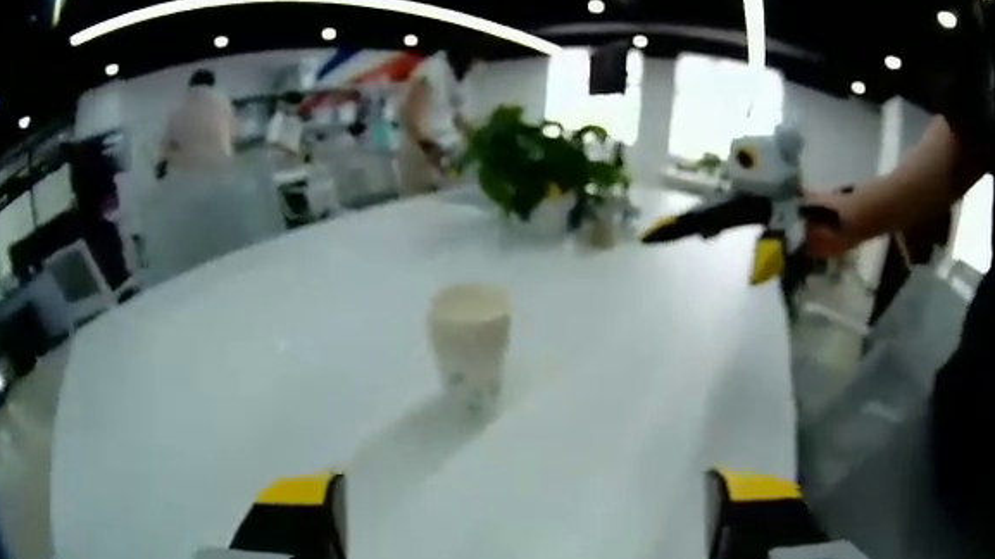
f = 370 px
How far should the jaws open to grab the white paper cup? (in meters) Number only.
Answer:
0.06
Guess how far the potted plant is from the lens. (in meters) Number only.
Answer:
0.71
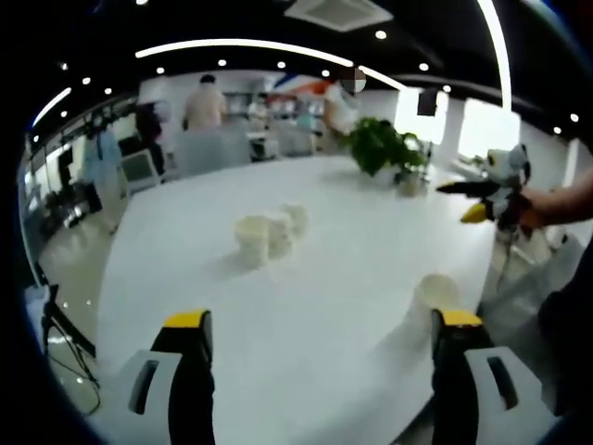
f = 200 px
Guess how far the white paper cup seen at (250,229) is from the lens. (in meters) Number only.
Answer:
0.35
